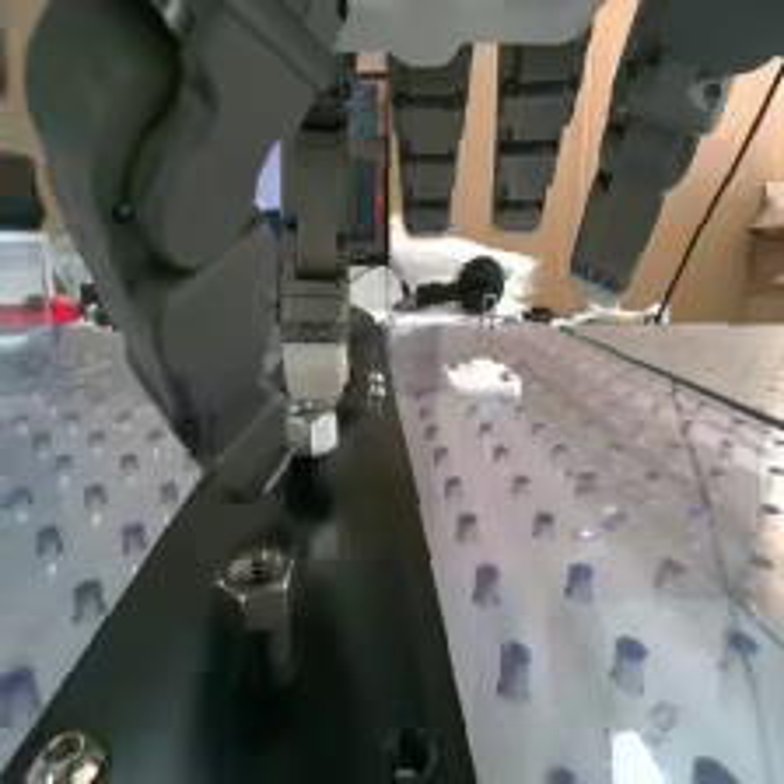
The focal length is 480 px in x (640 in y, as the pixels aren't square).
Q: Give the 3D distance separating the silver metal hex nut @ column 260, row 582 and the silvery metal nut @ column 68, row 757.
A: roughly 0.032 meters
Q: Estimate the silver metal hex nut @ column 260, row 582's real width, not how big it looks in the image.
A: roughly 0.012 meters
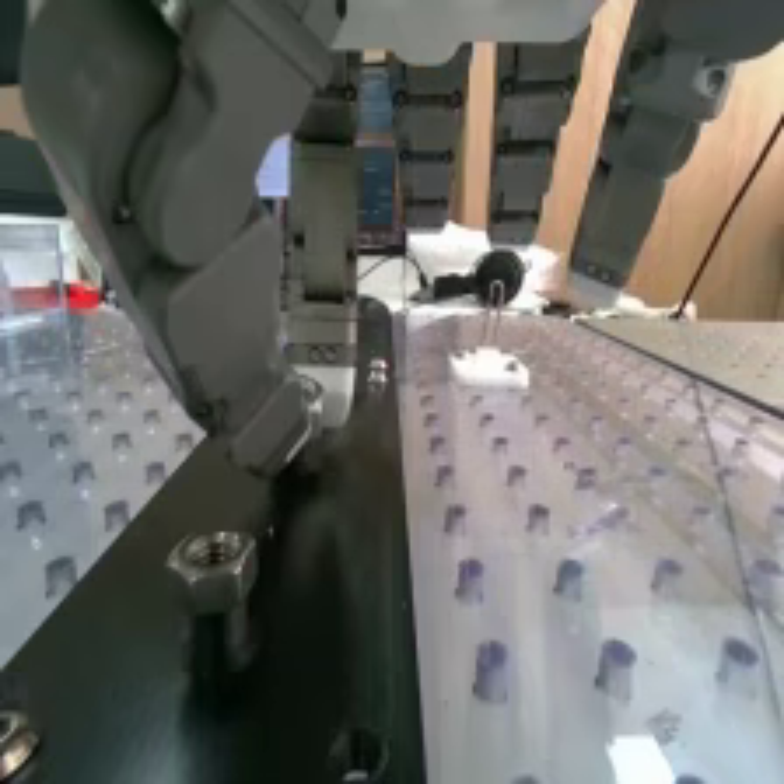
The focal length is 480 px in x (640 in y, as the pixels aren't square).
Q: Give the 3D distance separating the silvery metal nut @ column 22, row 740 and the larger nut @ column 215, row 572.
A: roughly 0.030 meters
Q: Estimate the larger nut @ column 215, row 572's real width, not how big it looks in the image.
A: roughly 0.013 meters
